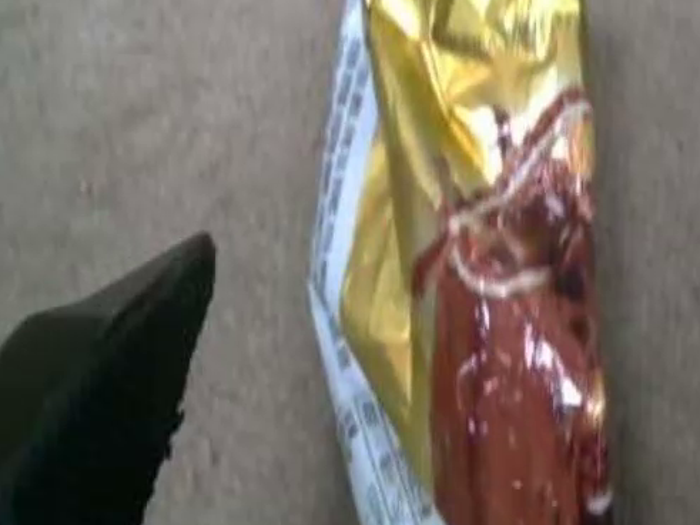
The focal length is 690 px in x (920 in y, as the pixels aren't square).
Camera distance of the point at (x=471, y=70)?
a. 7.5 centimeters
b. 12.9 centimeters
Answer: b
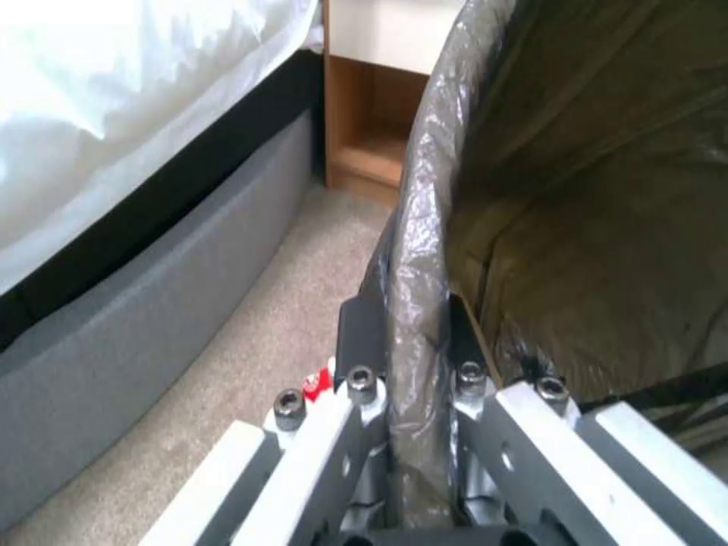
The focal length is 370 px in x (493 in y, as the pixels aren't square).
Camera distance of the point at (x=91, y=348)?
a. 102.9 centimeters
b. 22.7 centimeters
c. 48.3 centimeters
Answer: c
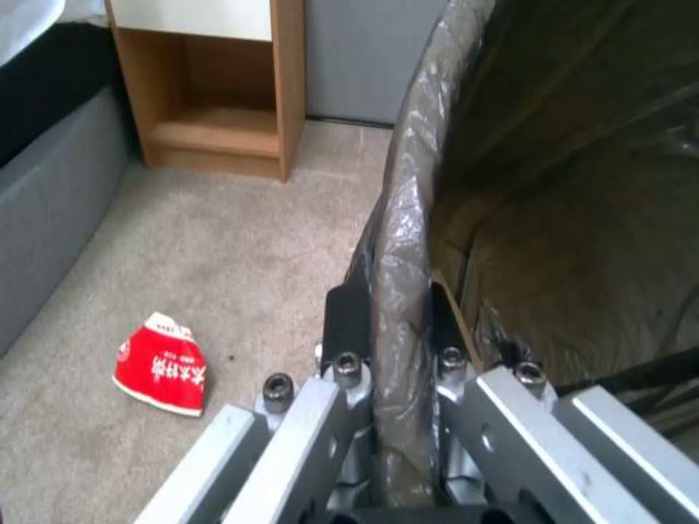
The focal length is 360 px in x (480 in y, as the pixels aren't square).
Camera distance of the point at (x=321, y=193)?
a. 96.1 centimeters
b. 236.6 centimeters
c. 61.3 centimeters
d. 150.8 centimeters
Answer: a
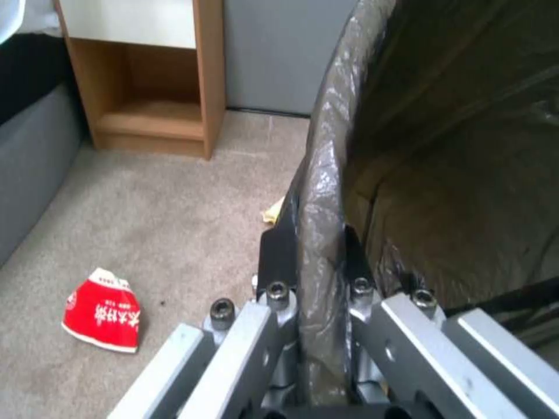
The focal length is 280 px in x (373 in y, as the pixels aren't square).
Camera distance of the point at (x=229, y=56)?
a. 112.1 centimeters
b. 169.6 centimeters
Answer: a
